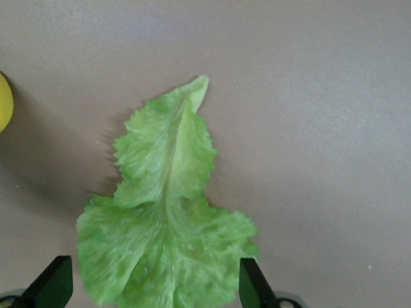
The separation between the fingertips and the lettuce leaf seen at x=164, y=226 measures twenty-five millimetres.
